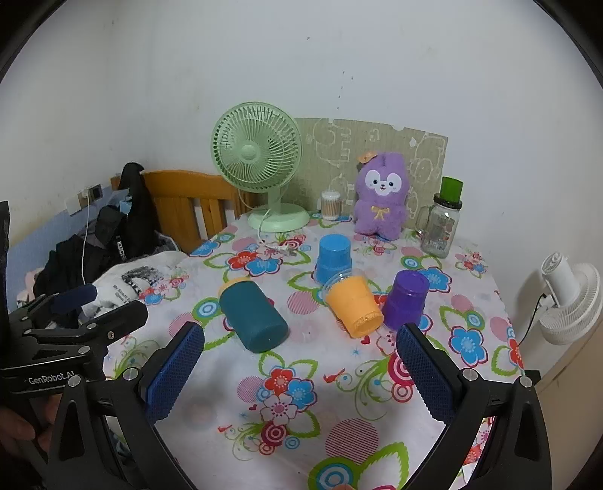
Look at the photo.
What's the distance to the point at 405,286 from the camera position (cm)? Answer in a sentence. The camera depth at the point at 405,286 is 29.2 centimetres.
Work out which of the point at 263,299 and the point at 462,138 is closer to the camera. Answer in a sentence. Of the point at 263,299 and the point at 462,138, the lower depth value goes to the point at 263,299.
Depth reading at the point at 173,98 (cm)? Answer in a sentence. The distance from the camera to the point at 173,98 is 63.1 centimetres.
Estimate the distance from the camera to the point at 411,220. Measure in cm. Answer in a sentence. The camera is separated from the point at 411,220 by 61.0 centimetres.
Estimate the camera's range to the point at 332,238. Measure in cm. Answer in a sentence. Judging by eye, the point at 332,238 is 39.4 centimetres from the camera.
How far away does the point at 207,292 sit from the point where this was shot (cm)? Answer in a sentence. In this image, the depth of the point at 207,292 is roughly 39.9 centimetres.
